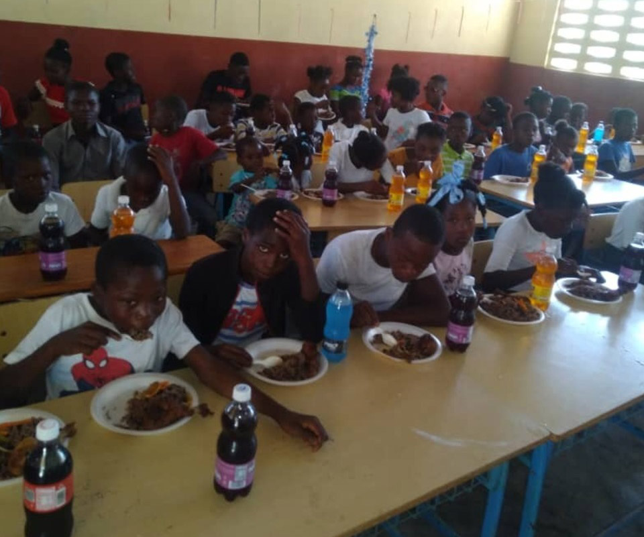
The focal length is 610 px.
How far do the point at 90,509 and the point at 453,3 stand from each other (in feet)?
27.9

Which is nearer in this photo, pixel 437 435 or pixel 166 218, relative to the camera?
pixel 437 435

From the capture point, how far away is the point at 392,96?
5.91 metres

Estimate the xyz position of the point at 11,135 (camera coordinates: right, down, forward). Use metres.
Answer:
(-2.45, -1.05, 4.81)

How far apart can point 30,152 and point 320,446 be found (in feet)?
6.67

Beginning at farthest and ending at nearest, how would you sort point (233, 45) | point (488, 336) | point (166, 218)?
point (233, 45) → point (166, 218) → point (488, 336)

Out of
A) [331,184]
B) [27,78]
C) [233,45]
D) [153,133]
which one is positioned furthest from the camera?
[233,45]

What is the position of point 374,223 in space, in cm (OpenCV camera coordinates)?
(31, -26, 356)

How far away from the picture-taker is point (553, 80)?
859 centimetres

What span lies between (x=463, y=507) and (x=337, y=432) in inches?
51.4

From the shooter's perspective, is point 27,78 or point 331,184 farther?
point 27,78

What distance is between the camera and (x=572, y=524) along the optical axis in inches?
100

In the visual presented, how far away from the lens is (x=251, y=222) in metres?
2.03

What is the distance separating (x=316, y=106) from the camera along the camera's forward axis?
6.50 m

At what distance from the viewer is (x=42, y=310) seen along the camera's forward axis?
1917mm

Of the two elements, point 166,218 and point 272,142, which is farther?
point 272,142

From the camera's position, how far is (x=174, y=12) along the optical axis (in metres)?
6.32

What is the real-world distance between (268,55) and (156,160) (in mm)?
4633

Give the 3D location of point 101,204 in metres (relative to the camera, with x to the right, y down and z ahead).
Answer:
(-1.09, -0.31, 3.01)

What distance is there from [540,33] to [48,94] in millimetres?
6664

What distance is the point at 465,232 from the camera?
2.66 metres

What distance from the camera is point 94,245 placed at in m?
3.08

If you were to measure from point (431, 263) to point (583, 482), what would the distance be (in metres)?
1.33
